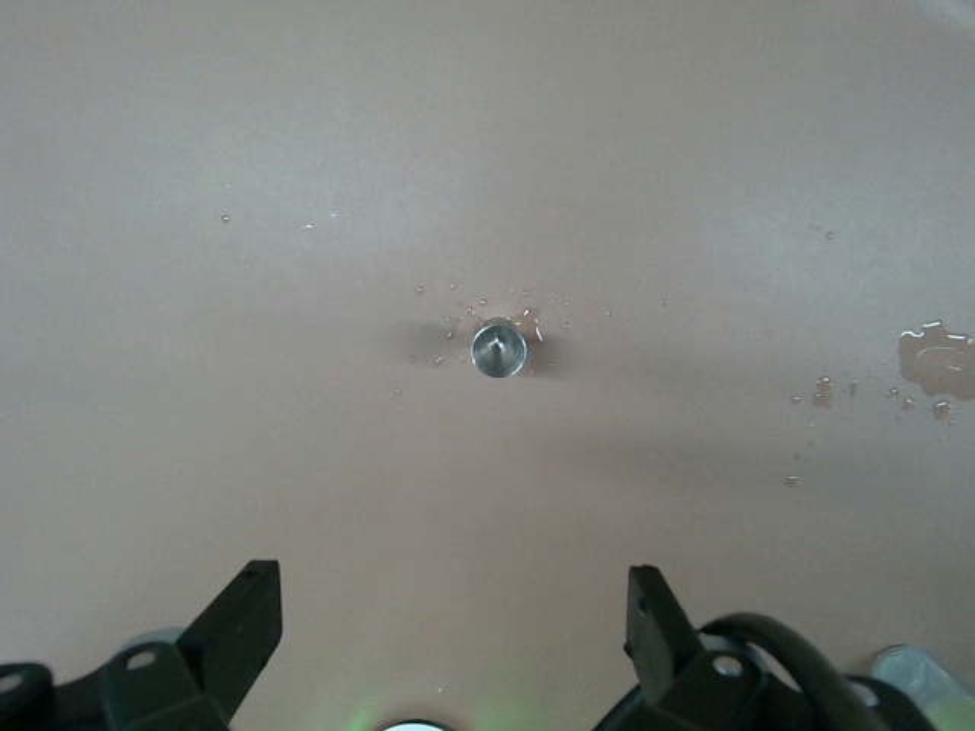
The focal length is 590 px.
the jigger near x=497, y=349 distance from viewpoint = 62.4cm.
the jigger near x=497, y=349 - width = 5.8cm.
